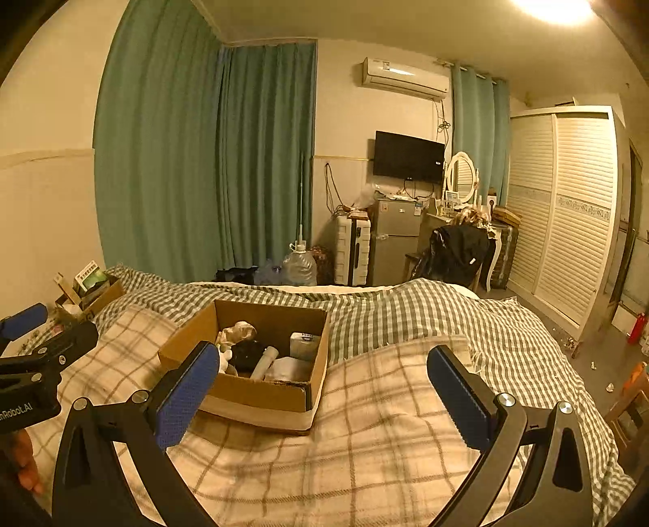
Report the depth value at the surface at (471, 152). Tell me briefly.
About 2.10 m from the camera.
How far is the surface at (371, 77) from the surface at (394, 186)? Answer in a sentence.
The distance is about 1.12 m.
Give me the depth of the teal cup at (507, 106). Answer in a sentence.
I can't see the teal cup here.
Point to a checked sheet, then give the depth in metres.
(405, 312), 0.46 m
